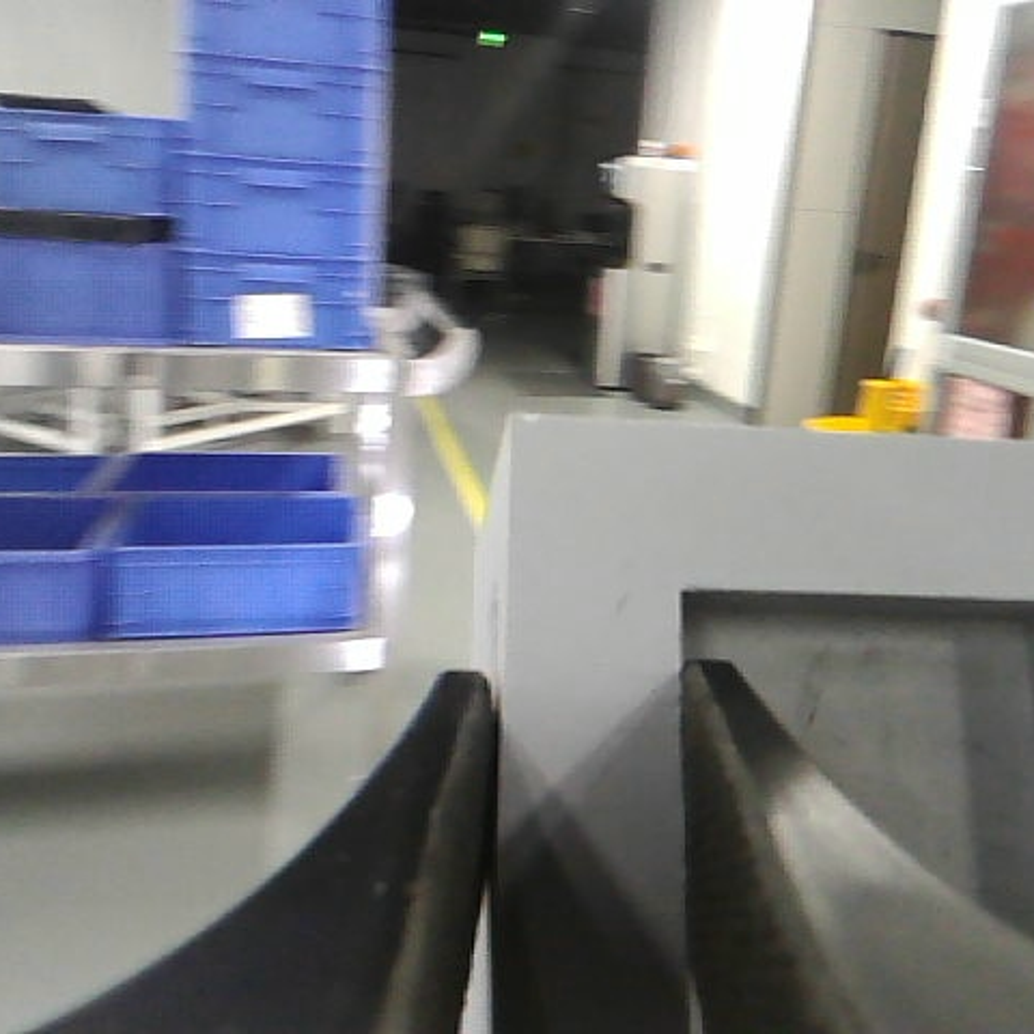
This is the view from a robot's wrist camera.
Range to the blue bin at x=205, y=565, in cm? 183.2 centimeters
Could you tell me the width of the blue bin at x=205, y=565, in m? 0.410 meters
